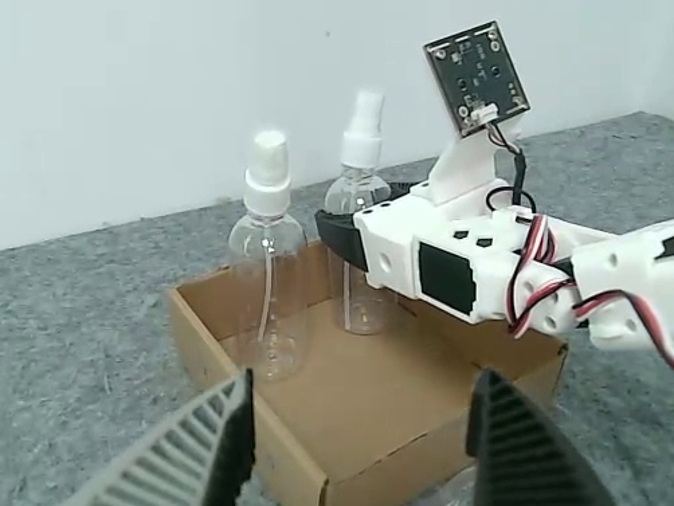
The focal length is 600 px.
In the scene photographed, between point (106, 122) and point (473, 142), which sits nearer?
point (473, 142)

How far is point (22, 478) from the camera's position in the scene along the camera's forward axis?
0.914ft

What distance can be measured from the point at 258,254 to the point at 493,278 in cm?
12.0

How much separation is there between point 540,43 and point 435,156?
146 millimetres

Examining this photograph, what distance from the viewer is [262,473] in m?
0.279

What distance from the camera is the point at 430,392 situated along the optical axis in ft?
1.115

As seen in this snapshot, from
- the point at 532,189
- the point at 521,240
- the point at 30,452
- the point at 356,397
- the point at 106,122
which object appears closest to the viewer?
the point at 521,240

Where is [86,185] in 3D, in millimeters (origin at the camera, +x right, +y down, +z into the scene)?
(-184, -49, 445)

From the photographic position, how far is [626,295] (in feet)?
0.654

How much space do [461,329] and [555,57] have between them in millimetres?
386

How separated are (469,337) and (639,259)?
0.167m

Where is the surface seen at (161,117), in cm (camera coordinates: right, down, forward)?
(-13.0, -10.0, 45.0)

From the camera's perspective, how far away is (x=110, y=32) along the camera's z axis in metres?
0.406

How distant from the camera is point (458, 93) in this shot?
0.241m

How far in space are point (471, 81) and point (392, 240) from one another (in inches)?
2.81

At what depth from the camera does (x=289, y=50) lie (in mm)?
476

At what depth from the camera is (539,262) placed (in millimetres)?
226

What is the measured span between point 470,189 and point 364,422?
134 mm

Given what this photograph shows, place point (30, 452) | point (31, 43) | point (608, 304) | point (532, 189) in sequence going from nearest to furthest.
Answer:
point (608, 304) < point (30, 452) < point (31, 43) < point (532, 189)

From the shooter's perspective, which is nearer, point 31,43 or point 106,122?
point 31,43

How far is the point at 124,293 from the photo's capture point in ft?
1.309

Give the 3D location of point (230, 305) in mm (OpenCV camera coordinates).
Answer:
(-63, 31, 352)
